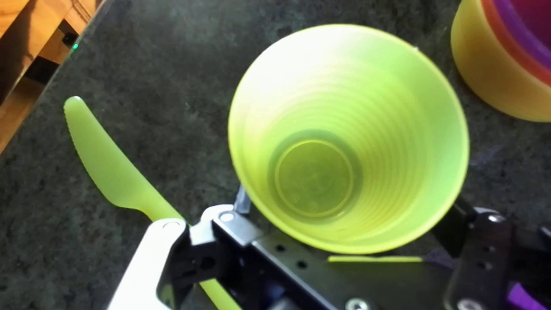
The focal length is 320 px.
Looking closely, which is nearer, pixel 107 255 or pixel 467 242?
pixel 467 242

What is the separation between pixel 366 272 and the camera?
3.54 inches

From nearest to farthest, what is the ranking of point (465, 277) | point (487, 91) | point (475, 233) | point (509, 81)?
point (465, 277) < point (475, 233) < point (509, 81) < point (487, 91)

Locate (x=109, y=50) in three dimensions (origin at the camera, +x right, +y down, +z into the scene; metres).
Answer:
(-0.106, -0.066, 0.198)

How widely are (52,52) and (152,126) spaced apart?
0.407 metres

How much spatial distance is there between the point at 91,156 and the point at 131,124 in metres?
0.028

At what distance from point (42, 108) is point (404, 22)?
0.763 feet

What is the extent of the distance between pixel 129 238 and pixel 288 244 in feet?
0.376

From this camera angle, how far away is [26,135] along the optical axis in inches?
7.20

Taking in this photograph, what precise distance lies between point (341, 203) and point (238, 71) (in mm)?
102

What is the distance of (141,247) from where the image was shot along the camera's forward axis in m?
0.098

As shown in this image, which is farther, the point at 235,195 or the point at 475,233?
the point at 235,195

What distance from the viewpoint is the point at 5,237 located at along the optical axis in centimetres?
16.8

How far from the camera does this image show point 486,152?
0.618 ft

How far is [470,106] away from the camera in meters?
0.196

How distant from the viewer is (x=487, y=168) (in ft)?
0.610

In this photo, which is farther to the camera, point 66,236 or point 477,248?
point 66,236

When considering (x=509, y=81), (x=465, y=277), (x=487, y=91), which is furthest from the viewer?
(x=487, y=91)

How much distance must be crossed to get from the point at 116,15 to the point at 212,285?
7.02 inches

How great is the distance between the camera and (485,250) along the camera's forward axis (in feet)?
0.299

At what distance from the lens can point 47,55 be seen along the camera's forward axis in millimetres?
463

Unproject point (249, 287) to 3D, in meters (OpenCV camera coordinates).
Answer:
(-0.009, 0.041, 0.099)

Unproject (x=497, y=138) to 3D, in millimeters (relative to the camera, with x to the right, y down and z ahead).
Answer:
(133, -11, 191)
